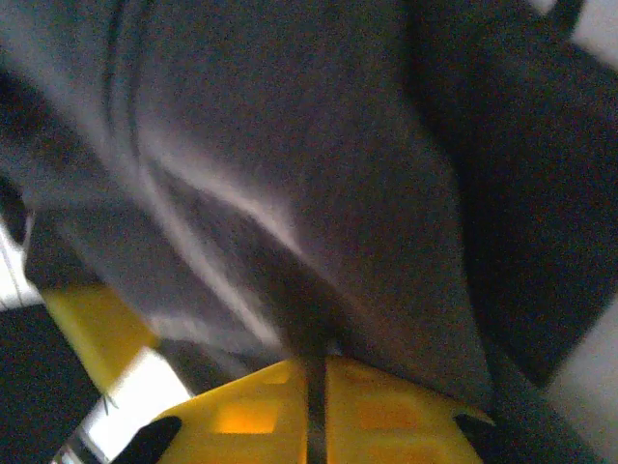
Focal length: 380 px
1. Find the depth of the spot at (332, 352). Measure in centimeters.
9.0
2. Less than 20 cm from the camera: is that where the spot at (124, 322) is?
Yes.
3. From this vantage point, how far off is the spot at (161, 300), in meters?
0.121
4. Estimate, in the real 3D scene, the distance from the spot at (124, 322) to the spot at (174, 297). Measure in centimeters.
2.2
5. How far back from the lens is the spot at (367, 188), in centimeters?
6.8
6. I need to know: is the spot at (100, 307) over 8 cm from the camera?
Yes.
